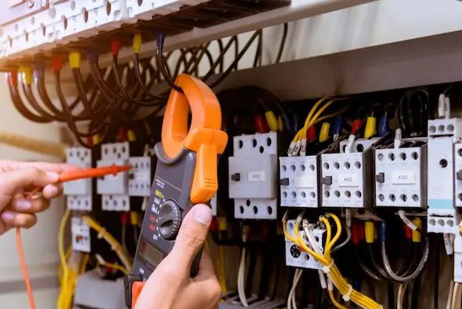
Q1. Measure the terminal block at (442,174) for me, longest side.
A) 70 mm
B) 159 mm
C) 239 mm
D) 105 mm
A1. D

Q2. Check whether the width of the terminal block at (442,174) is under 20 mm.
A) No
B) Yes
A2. A

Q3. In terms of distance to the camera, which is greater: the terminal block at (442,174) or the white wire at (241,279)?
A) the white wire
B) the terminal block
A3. A

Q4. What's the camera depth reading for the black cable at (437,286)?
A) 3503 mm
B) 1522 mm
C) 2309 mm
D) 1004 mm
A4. D

